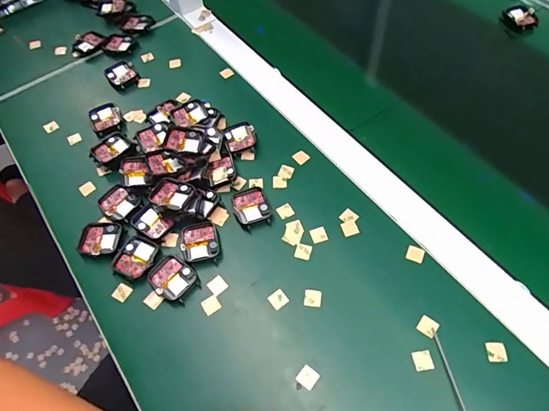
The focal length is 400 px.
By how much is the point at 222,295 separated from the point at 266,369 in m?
0.081

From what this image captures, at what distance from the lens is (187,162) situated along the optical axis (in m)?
0.450

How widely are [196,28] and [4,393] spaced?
0.504 metres

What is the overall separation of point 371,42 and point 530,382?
0.858 meters

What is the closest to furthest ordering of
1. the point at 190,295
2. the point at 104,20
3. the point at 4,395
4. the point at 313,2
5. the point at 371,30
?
the point at 4,395 → the point at 190,295 → the point at 104,20 → the point at 371,30 → the point at 313,2

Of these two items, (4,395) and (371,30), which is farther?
(371,30)

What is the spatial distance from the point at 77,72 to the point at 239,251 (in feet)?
1.224

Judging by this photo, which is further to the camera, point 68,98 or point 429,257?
point 68,98

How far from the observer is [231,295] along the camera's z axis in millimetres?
393

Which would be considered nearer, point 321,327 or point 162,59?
point 321,327

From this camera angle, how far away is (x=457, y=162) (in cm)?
44.5

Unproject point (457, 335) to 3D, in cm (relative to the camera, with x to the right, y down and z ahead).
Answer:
(16.3, 11.6, 35.9)

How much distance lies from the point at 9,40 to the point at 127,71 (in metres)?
0.230

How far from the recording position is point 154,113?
0.512 meters

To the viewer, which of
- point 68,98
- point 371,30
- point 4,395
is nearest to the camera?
point 4,395

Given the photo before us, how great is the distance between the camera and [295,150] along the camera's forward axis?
47.4 cm

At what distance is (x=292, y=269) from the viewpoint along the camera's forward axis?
0.402m

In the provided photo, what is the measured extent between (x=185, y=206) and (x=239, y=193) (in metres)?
0.061

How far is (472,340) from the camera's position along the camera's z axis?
35.6cm

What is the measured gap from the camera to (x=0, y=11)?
65.0 centimetres

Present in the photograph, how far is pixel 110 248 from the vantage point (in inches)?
16.43

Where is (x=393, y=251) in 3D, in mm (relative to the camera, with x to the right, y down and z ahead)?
(120, 46, 404)

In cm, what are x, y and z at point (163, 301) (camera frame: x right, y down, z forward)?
(-10.8, 9.3, 39.0)
